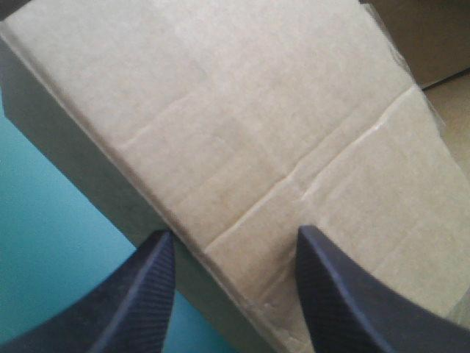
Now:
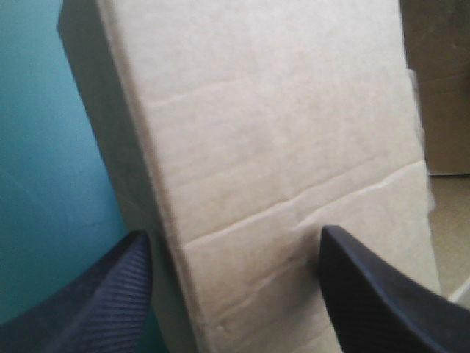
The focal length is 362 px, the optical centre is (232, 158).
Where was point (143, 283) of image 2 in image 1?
on the gripper
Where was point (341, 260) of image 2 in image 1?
on the gripper
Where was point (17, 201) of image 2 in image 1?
out of view
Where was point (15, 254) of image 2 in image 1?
out of view
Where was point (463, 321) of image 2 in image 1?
on the gripper
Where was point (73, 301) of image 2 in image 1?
on the gripper
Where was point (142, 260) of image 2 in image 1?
on the gripper
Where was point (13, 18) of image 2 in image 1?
out of view
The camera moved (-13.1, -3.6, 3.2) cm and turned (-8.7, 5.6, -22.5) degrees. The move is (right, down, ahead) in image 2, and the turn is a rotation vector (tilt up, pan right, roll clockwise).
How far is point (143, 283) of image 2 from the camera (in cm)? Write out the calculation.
Same point in image 1: it moves with the camera, so can't triangulate
Estimated depth ≈ 10.9 cm
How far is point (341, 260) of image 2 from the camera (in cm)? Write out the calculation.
Same point in image 1: it moves with the camera, so can't triangulate
Estimated depth ≈ 9.8 cm
